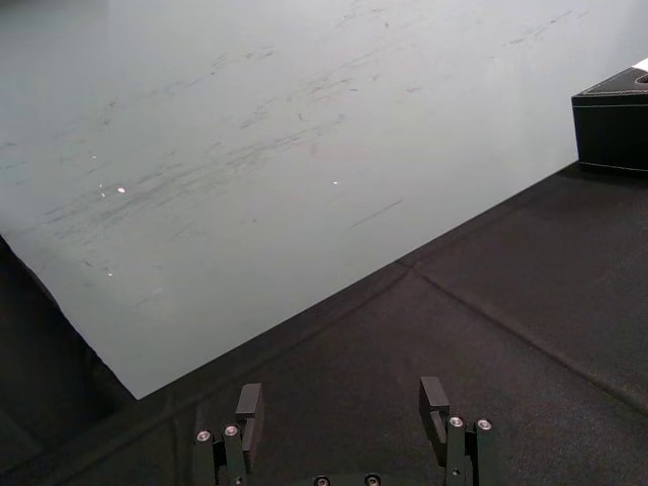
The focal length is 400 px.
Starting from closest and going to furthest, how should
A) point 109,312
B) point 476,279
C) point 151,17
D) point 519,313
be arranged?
point 519,313, point 476,279, point 151,17, point 109,312

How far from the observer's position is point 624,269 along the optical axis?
0.36m

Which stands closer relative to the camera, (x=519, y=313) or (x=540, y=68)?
(x=519, y=313)

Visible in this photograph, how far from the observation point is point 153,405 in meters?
0.53

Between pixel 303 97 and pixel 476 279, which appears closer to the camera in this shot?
pixel 476 279

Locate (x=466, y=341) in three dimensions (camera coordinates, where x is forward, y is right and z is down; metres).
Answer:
(0.395, 0.137, 0.097)

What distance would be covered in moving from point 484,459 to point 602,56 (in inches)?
38.48

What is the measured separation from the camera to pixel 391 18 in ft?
2.18

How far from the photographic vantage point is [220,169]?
65.8 centimetres

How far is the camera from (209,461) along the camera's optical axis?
13.9 centimetres

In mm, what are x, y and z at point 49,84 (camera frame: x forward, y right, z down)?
(568, -398, -227)

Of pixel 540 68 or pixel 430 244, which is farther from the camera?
pixel 540 68

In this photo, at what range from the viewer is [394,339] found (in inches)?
17.74

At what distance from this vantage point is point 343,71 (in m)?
0.67

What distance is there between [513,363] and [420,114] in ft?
1.71

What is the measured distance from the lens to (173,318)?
0.71 meters

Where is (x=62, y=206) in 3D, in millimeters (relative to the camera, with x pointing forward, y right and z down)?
(610, -406, -57)

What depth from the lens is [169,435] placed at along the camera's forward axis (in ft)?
1.53

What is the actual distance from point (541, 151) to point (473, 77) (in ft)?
0.80

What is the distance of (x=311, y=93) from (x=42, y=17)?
390mm

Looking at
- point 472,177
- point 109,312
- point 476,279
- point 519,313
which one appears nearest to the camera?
point 519,313

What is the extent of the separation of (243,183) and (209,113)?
122 mm

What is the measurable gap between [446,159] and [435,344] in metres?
0.47
